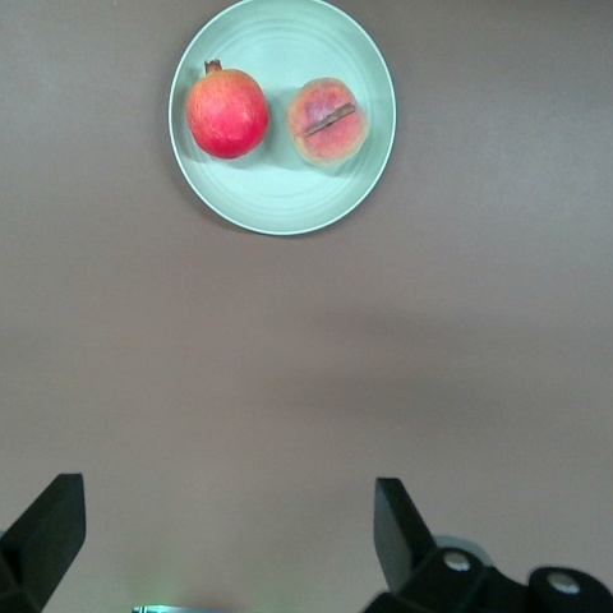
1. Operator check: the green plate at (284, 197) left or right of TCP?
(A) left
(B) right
B
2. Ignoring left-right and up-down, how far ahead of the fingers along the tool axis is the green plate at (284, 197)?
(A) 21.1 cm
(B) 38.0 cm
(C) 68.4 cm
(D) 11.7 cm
B
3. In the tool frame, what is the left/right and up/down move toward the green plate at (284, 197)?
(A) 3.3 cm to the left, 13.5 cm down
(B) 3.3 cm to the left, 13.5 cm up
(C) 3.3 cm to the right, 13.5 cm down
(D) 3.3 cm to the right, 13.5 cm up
D
